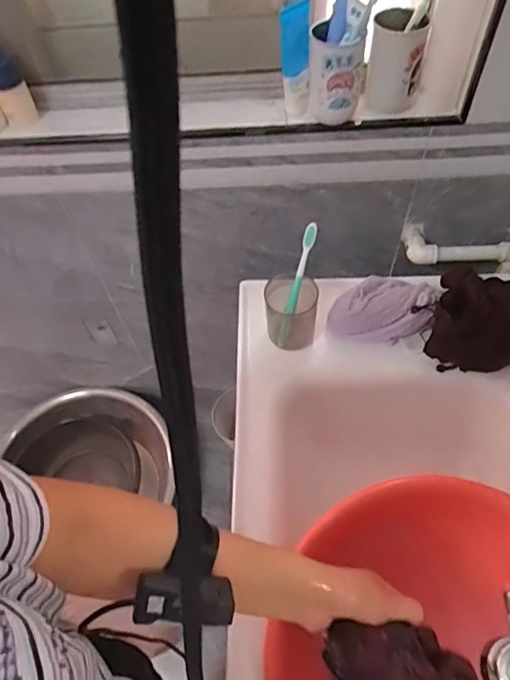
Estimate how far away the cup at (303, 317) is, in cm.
73.6
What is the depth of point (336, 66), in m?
0.72
